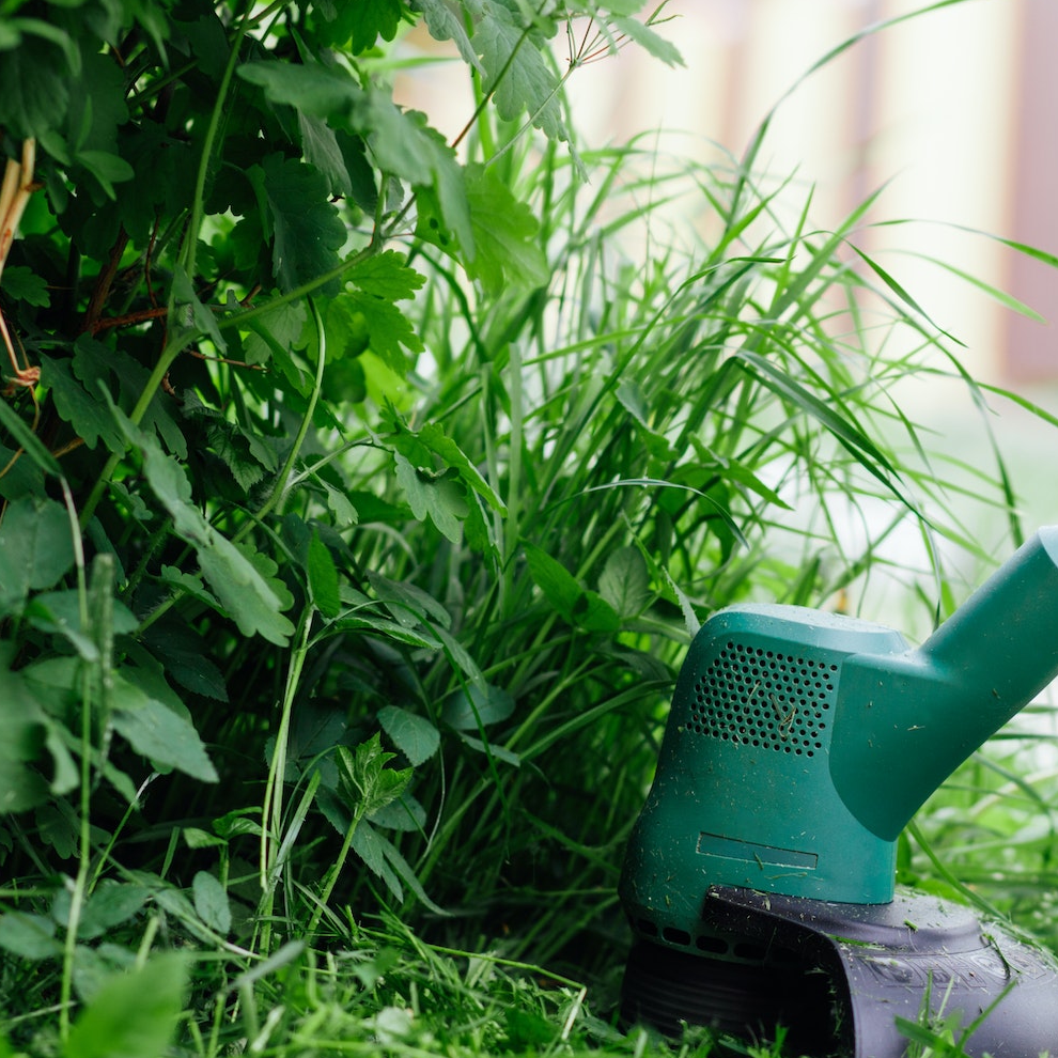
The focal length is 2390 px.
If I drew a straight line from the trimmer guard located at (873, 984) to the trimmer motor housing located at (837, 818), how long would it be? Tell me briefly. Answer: Around 0.3 feet, point to point.
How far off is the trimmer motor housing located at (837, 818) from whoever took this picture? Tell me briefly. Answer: Estimated at 4.2 feet.
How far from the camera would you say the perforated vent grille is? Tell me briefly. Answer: About 4.2 feet from the camera.
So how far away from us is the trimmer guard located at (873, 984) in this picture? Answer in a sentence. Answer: I'd say 4.0 feet.
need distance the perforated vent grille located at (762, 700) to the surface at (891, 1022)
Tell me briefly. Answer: Around 0.6 feet.
